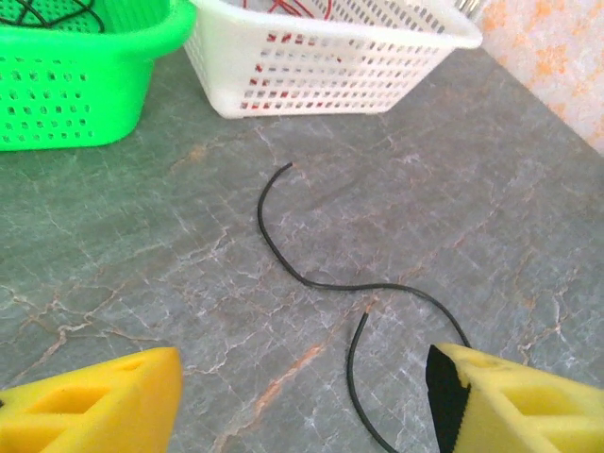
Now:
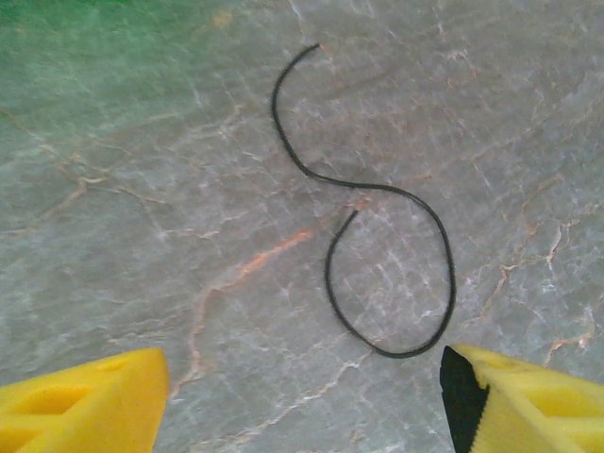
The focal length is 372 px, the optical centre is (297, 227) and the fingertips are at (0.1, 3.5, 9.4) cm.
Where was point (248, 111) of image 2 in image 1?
[236, 231]
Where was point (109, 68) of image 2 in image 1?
[90, 208]
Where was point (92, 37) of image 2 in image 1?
[72, 181]
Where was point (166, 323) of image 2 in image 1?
out of view
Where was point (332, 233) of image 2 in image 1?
[346, 342]
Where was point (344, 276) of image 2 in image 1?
[370, 390]
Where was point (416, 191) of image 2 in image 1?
[414, 284]
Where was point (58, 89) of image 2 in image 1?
[34, 235]
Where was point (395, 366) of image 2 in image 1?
out of view
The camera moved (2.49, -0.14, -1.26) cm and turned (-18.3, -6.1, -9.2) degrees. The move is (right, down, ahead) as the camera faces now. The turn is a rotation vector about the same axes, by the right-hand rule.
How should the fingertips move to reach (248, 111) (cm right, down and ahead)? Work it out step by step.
Same point in image 1: (236, 231)
Lens distortion: small
With the camera's turn undone = (236, 231) rotated by (18.3, 6.1, 9.2) degrees = (284, 102)
Shift in x = 284 - 248 = 36 px
Pixels from centre = 284 - 297 = -13 px
Depth = (focal length * move right - pixels from centre * move ahead) / shift = (372 * 2.49 - (-13) * (-1.26)) / 36 = (926.28 - 16.38) / 36 = 909.9 / 36 = 25.3 cm
Right of the camera = (x - centre x) * depth / focal length = (248 - 297) * 25.3 / 372 = -3.3 cm
Down from the camera = (y - centre y) * depth / focal length = (111 - 227) * 25.3 / 372 = -7.9 cm
Offset = (right, down, depth) - fingertips = (-3.3, -7.9, 25.3) - (0.1, 3.5, 9.4) = (-3.4, -11.4, 15.9) cm
Is that point where the fingertips would close? no
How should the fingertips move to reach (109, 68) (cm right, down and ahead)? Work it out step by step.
Same point in image 1: (90, 208)
Lens distortion: small
With the camera's turn undone = (90, 208) rotated by (18.3, 6.1, 9.2) degrees = (140, 55)
Shift in x = 140 - 109 = 31 px
Pixels from centre = 140 - 297 = -157 px
Depth = (focal length * move right - pixels from centre * move ahead) / shift = (372 * 2.49 - (-157) * (-1.26)) / 31 = (926.28 - 197.82) / 31 = 728.46 / 31 = 23.5 cm
Right of the camera ≈ -12.0 cm
Down from the camera ≈ -10.2 cm
Offset = (right, down, depth) - fingertips = (-12.0, -10.2, 23.5) - (0.1, 3.5, 9.4) = (-12.1, -13.7, 14.1) cm
Is that point where the fingertips would close? no
